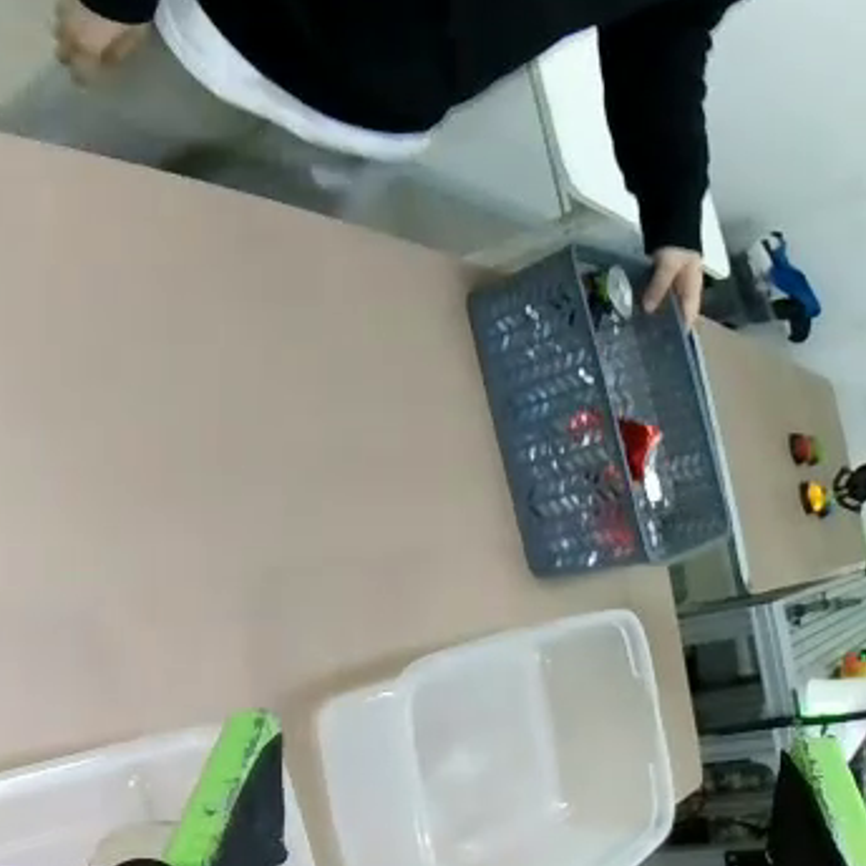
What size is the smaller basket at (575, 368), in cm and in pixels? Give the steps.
Actual span ≈ 28.1 cm
Opposite edges: (562, 252), (634, 563)
Apparent span = sqrt((634 - 562)^2 + (563 - 252)^2) = 319 px
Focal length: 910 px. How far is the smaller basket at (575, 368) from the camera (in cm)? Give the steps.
Depth = focal length * actual span / apparent span = 910 * 28.1 / 319 = 80.2 cm
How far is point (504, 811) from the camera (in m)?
0.74
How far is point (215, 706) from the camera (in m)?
0.54
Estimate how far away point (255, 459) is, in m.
0.61
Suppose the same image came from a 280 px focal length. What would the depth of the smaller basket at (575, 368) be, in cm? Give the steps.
Depth = focal length * actual span / apparent span = 280 * 28.1 / 319 = 24.7 cm
